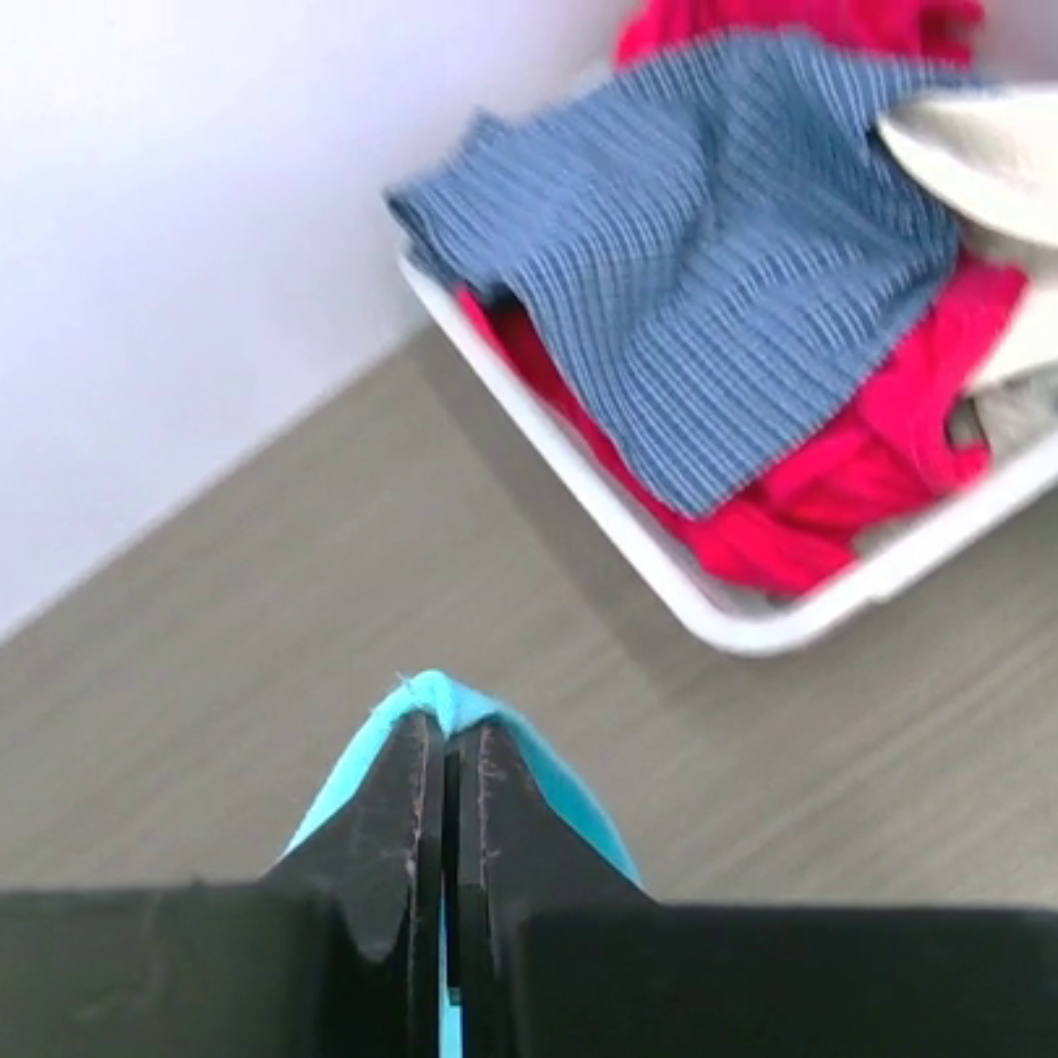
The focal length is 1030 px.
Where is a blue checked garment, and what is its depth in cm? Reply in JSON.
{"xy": [714, 246], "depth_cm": 47.3}
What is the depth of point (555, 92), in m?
0.608
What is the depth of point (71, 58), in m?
0.486
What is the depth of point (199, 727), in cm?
61.6
